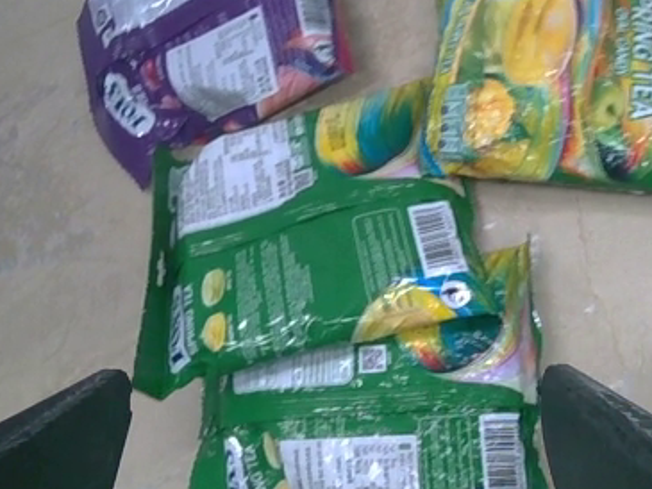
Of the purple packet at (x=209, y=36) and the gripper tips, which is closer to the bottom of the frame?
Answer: the gripper tips
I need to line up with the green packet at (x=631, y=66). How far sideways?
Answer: right 12.2 cm
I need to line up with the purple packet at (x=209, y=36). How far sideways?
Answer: left 7.5 cm
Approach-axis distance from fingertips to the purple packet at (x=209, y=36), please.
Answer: approx. 25.4 cm
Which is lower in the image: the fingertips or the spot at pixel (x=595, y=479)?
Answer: the spot at pixel (x=595, y=479)
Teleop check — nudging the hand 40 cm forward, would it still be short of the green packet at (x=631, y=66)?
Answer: no
